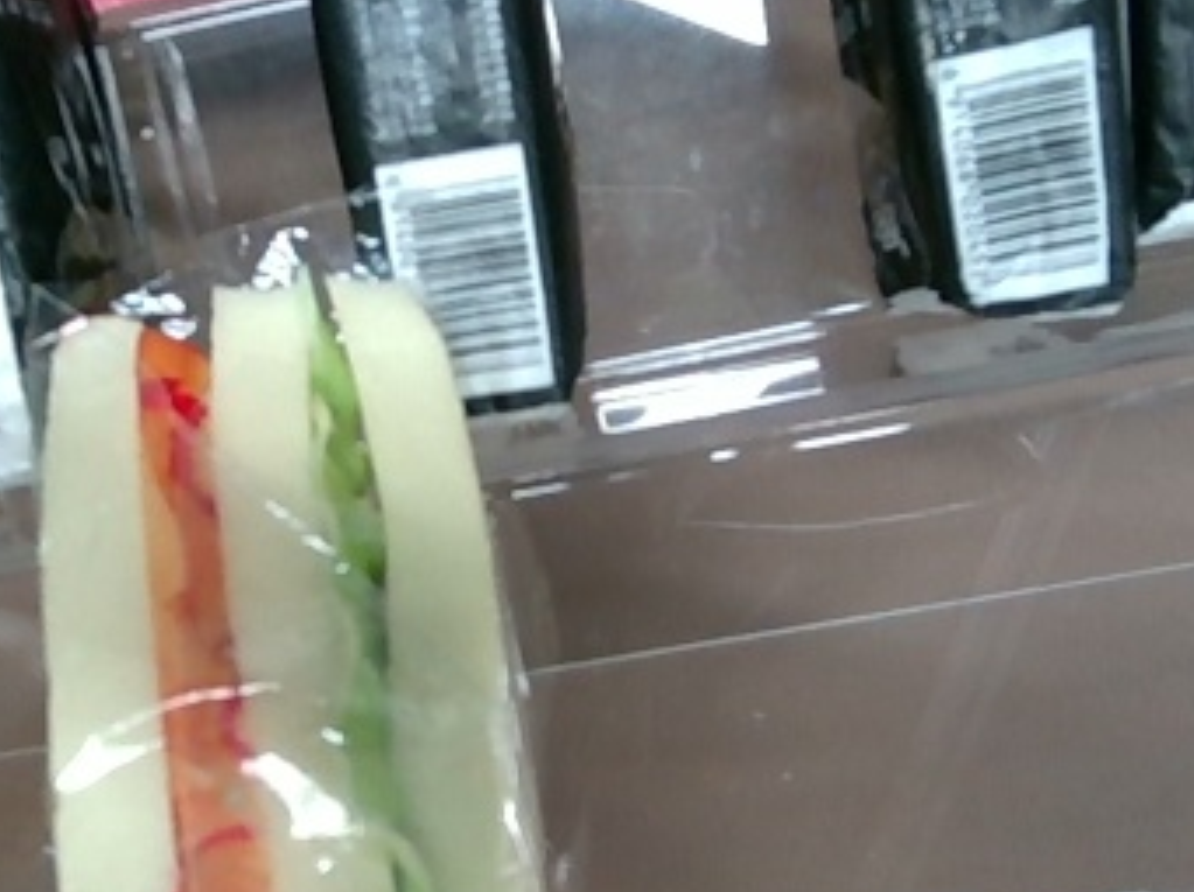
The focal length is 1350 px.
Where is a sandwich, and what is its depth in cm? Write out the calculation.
Pixel: (288, 757)
Edges: (59, 877), (535, 851)
Apparent size = √((535 − 59)² + (877 − 851)²) = 477 px
True size ≈ 4.4 cm
Depth = focal length × true size / apparent size = 1350 × 4.4 / 477 = 12.5 cm
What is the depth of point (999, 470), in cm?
31.6
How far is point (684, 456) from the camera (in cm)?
32.1
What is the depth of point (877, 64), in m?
0.183
